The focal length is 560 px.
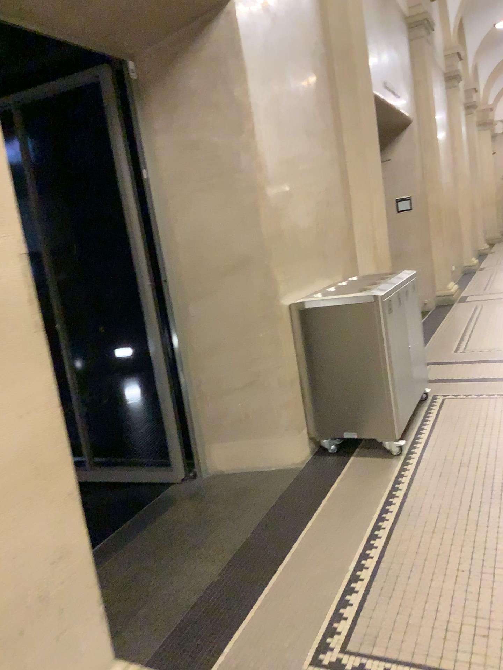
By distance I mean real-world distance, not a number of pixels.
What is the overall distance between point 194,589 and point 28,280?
1.56 meters

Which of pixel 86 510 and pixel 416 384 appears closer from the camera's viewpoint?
pixel 86 510

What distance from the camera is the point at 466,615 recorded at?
1988 millimetres

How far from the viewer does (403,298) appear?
13.0 feet

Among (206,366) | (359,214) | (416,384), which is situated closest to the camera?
(206,366)

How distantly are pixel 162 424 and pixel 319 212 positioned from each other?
1.93m

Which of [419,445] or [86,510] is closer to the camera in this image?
[86,510]

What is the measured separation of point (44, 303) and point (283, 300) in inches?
60.3

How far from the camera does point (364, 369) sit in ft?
10.9

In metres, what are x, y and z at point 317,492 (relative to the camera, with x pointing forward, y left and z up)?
(3.08, -0.37, -0.91)

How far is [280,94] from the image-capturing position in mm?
3678

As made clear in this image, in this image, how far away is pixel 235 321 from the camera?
11.0 feet

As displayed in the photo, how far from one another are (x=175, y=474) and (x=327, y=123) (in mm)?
3006

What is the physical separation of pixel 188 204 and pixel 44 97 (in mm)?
1074

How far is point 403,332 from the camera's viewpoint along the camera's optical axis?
13.1ft

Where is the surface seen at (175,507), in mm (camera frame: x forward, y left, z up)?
(3160, 423, -1021)

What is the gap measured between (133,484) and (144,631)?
143 centimetres

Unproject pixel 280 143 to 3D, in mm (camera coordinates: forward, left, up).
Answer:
(3609, -194, 1189)

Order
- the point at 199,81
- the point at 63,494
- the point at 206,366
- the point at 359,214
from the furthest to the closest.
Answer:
the point at 359,214
the point at 206,366
the point at 199,81
the point at 63,494

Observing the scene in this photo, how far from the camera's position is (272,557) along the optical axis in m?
2.52

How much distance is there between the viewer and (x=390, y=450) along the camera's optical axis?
3.46 metres

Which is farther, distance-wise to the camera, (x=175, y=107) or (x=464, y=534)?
(x=175, y=107)

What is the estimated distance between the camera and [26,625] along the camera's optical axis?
1.38 meters
